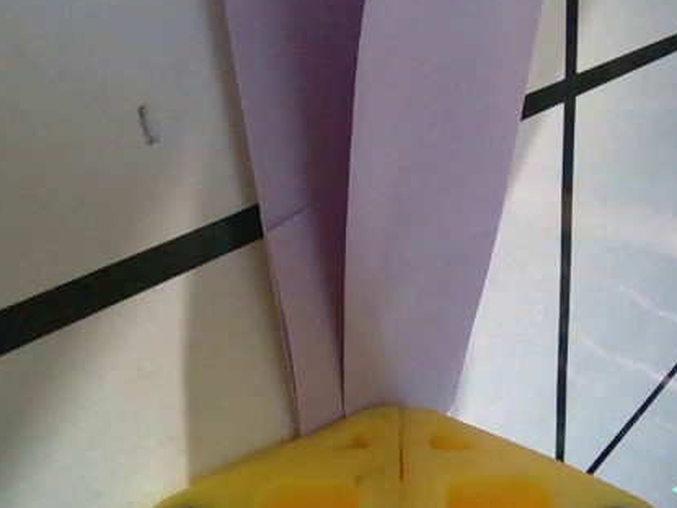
Question: Which object lies further away from the lens, the paper seen at (x=434, y=103) or point (x=628, y=51)?
Answer: point (x=628, y=51)

Question: Which is further off, point (x=428, y=30) or point (x=493, y=428)?
Answer: point (x=493, y=428)

Question: Depth reading at point (x=583, y=247)?
Answer: 0.127 metres

Question: Tell me how far into the scene point (x=168, y=131) sits, measured from the camera.
Answer: 0.061 metres

Question: Work out how far point (x=152, y=320) is from the camera's viewpoint.
Answer: 0.066 metres

Question: Compute the depth of point (x=615, y=417) in camera coordinates.
Answer: 0.166 metres

Question: Estimate the true distance between the paper seen at (x=434, y=103) and point (x=628, y=51).
Answer: 0.058 metres

Question: Point (x=583, y=247) from point (x=615, y=417), distance?
Answer: 0.063 metres

